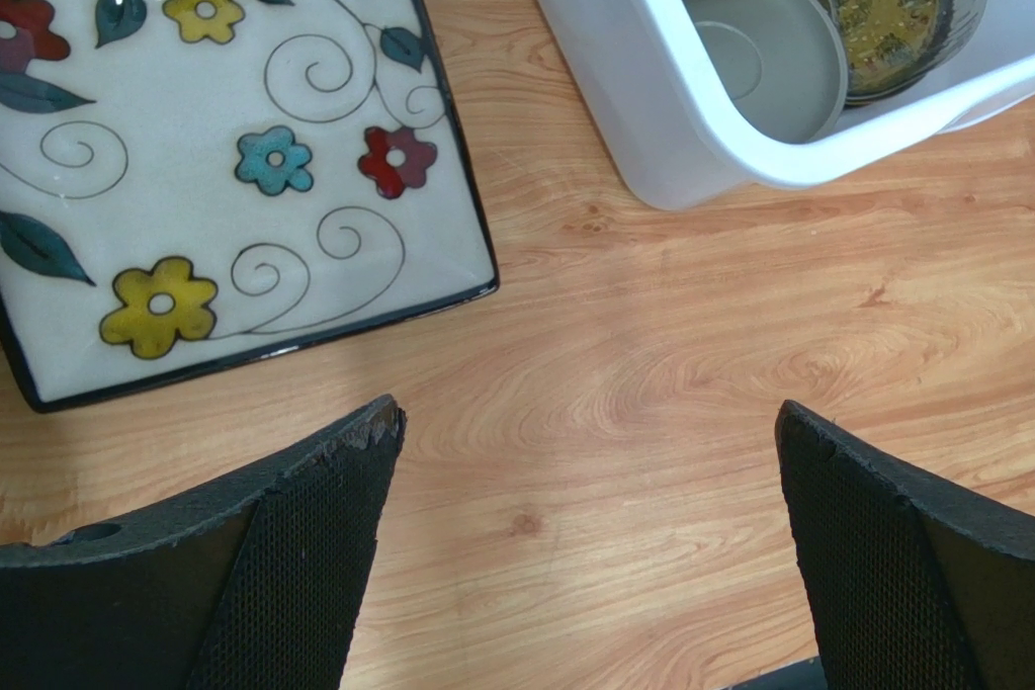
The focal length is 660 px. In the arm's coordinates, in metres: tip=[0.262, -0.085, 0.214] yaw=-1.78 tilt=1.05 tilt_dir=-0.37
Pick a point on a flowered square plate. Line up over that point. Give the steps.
Flowered square plate: at (204, 155)
Spot straight below the gripper: (483, 426)
Offset right in the picture ≈ -0.140 m
Offset up in the picture ≈ 0.127 m
Picture right, in the arm's axes = (cos(yaw), sin(yaw)) = (cos(-1.78), sin(-1.78)) = (-0.208, -0.978)
Picture up, in the arm's axes = (-sin(yaw), cos(yaw)) = (0.978, -0.208)
Move = offset right * picture right + offset up * picture up = -0.140 * (-0.208, -0.978) + 0.127 * (0.978, -0.208) = (0.153, 0.111) m
Target = tip + move = (0.262, -0.085) + (0.153, 0.111) = (0.415, 0.026) m
Distance to move = sqrt(0.153^2 + 0.111^2) = 0.189 m
Already lined up (within 0.02 m)? 0.189 >= 0.02, so no
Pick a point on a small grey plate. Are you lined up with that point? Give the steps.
Small grey plate: at (767, 28)
Spot straight below the gripper: (483, 426)
Offset right in the picture ≈ 0.147 m
Offset up in the picture ≈ 0.226 m
Picture right, in the arm's axes = (cos(yaw), sin(yaw)) = (cos(-1.78), sin(-1.78)) = (-0.208, -0.978)
Picture up, in the arm's axes = (-sin(yaw), cos(yaw)) = (0.978, -0.208)
Move = offset right * picture right + offset up * picture up = 0.147 * (-0.208, -0.978) + 0.226 * (0.978, -0.208) = (0.190, -0.191) m
Target = tip + move = (0.262, -0.085) + (0.190, -0.191) = (0.452, -0.276) m
Distance to move = sqrt(0.190^2 + (-0.191)^2) = 0.269 m
Lined up (within 0.02 m)? 0.269 >= 0.02, so no
